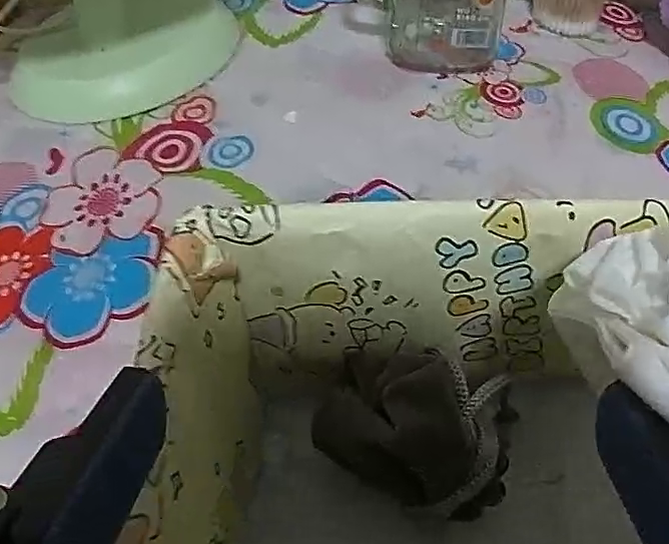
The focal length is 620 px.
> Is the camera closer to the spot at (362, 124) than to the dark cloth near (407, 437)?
No.
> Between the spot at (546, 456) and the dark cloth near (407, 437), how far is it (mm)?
75 mm.
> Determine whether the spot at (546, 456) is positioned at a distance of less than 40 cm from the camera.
Yes.
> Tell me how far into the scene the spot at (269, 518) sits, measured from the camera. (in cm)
19.8 cm.
